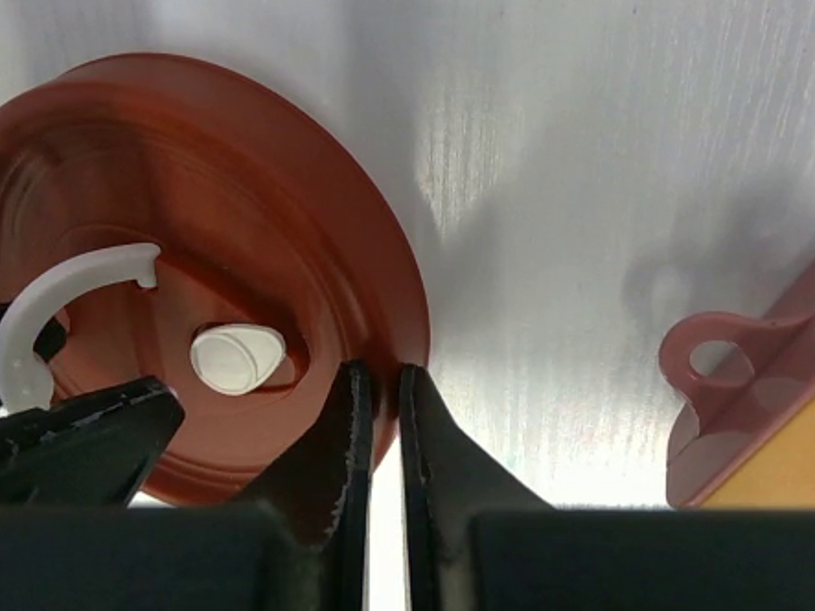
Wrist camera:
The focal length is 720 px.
How far ahead of your fingertips is the lid near 166,151, counting only the way the gripper faces? Measure in cm.
approx. 2.7 centimeters
Looking at this frame, should the TCP go left to align with the lid near 166,151? Yes or no?
yes
